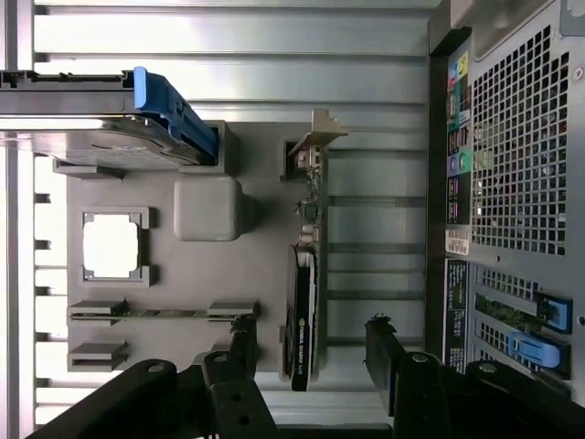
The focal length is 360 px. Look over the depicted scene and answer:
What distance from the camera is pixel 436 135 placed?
0.933ft

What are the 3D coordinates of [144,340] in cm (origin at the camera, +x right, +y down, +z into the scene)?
(-12.3, 9.8, 30.1)

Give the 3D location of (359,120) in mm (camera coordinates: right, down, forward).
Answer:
(57, -87, 301)

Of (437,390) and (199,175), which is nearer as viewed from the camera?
(437,390)

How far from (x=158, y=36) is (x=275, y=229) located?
0.631 feet

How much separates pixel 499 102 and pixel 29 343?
407 millimetres

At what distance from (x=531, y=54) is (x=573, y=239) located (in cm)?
10.2

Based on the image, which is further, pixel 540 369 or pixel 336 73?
pixel 336 73

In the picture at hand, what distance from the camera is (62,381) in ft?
1.029

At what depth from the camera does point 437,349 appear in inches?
11.37

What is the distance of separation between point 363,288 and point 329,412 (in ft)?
0.364

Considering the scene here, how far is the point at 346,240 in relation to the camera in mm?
304

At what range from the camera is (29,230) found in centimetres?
30.9

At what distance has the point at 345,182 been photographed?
0.303 m

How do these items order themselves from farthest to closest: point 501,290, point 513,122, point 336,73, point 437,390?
point 336,73 > point 501,290 > point 513,122 > point 437,390

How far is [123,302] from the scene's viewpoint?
29.6 cm

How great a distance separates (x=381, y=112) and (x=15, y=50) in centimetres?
31.7

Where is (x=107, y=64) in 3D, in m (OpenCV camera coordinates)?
(-0.158, -0.137, 0.306)

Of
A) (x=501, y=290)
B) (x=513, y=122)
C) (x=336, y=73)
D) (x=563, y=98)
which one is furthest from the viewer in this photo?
(x=336, y=73)

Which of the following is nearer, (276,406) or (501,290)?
(501,290)

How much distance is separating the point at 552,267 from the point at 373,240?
14.6 cm

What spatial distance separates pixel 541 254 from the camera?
176 millimetres

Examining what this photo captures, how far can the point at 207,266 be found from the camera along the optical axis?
0.300 meters
